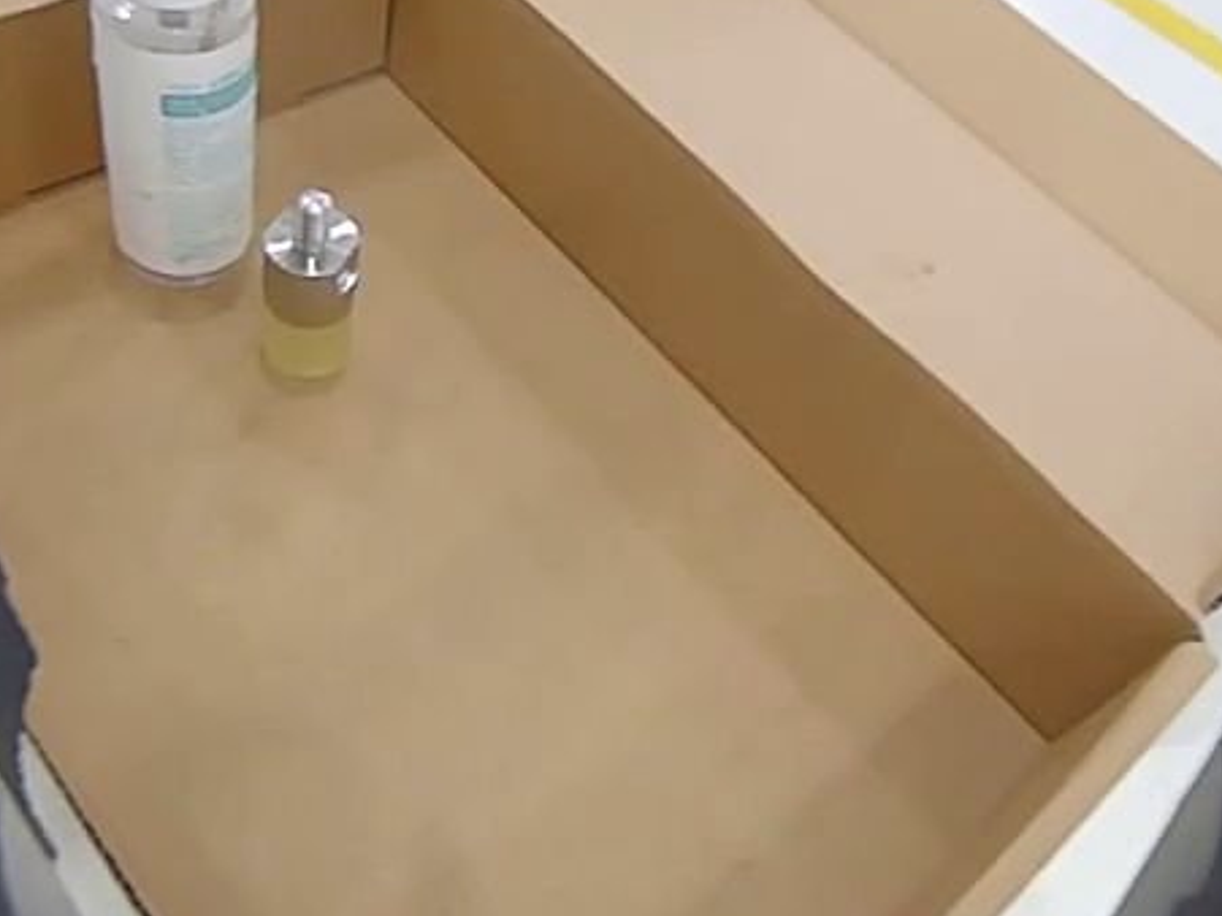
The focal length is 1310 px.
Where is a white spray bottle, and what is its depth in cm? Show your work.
Location: (166, 1)
Edges: (96, 43), (256, 43)
Size in pixels = 256 - 96 = 160 px
Real size ≈ 3.9 cm
Distance = focal length × real size / size in pixels = 1310 × 3.9 / 160 = 31.9 cm
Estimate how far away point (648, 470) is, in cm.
38.8
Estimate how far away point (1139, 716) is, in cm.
29.9
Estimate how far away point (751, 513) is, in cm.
38.8
